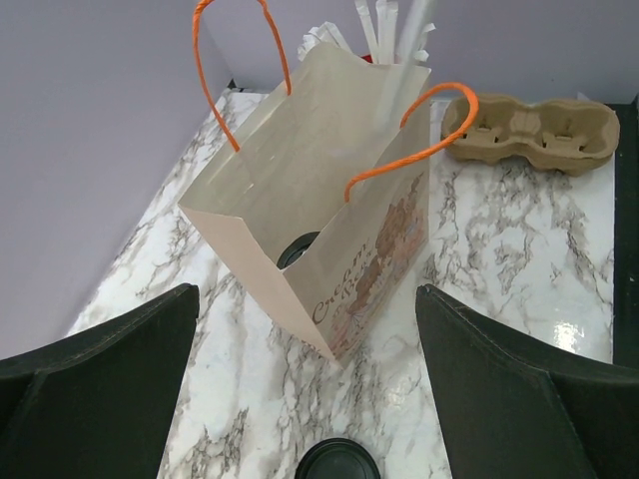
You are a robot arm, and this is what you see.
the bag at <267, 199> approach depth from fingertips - 19.8 centimetres
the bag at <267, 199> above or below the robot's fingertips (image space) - above
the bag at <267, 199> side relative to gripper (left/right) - left
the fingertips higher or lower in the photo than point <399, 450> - higher
